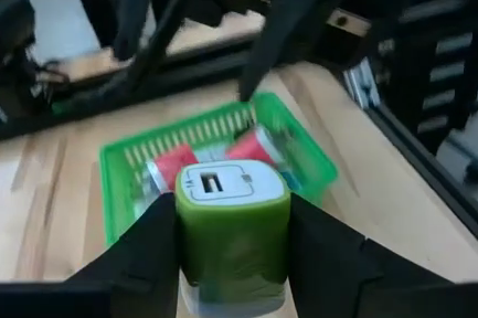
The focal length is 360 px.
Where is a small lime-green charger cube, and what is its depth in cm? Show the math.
Pixel: (232, 191)
Edge pixels: (230, 161), (241, 317)
Span in pixels = √((241 − 230)² + (317 − 161)²) = 156 px
Actual span ≈ 4.1 cm
Depth = focal length × actual span ÷ span in pixels = 360 × 4.1 ÷ 156 = 9.5 cm
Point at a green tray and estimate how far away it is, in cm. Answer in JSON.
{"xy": [206, 129], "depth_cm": 30.2}
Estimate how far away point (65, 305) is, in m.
0.035
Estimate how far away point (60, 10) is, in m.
3.070
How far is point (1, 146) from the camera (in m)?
0.419
